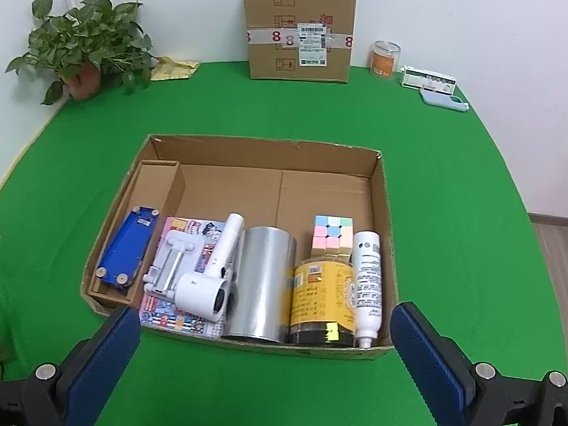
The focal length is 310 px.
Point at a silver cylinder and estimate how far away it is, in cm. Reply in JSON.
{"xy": [263, 281], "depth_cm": 40.2}
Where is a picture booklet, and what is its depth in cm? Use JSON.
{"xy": [194, 230], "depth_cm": 49.7}
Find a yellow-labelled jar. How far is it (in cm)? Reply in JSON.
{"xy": [320, 301], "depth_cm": 38.4}
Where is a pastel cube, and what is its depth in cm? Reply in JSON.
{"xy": [332, 232], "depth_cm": 47.2}
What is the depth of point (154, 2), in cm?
75.7
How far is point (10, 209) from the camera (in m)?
0.596
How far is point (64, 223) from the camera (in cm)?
56.4
